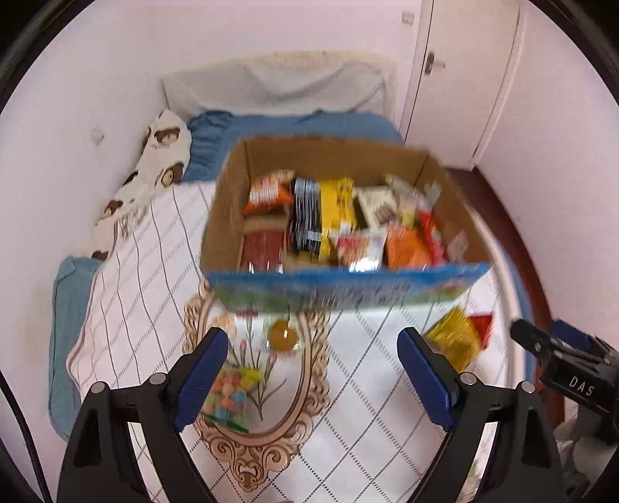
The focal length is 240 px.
Quick check: the orange sweet wider than 6.9 cm?
[A] No
[B] Yes
A

Next, the distance between the bed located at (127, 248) and the yellow packet located at (455, 341).
[A] 28.4 cm
[B] 56.9 cm
B

If I'm looking through this camera, how far away is the candy bag?
[A] 52.8 cm
[B] 24.5 cm
B

Which is further off, the bed or the red packet located at (481, 322)?
[A] the red packet
[B] the bed
B

